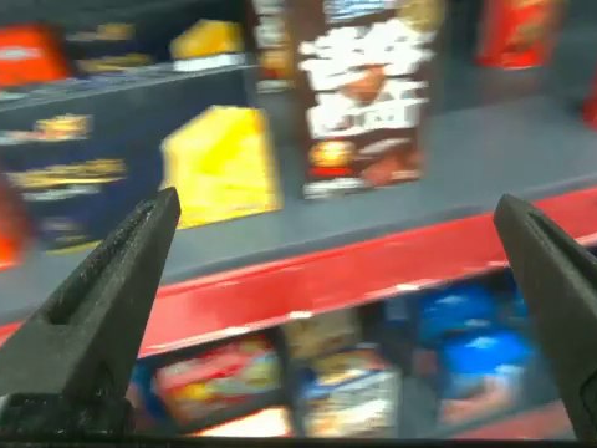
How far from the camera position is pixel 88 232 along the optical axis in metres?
0.284

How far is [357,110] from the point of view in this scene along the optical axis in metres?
0.262

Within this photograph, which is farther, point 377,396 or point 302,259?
point 377,396

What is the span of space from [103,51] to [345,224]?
11.91 inches

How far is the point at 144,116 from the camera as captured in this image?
0.238 meters

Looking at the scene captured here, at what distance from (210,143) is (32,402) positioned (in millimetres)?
208

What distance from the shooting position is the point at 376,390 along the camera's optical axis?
0.491 meters

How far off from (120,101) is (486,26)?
404 mm

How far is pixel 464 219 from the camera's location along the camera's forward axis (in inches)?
11.05

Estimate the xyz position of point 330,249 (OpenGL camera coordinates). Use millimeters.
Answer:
(21, -17, -272)

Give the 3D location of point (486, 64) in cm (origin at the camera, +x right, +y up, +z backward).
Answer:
(21.6, 18.3, -46.4)

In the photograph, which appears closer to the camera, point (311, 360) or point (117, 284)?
point (117, 284)

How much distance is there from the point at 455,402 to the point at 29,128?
558mm

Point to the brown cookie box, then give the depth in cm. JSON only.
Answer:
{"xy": [361, 93], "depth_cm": 25.6}

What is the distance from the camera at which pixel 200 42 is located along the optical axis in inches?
16.43

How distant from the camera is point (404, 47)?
9.61 inches

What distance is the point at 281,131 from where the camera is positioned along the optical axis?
1.272 feet

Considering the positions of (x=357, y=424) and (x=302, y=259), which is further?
(x=357, y=424)
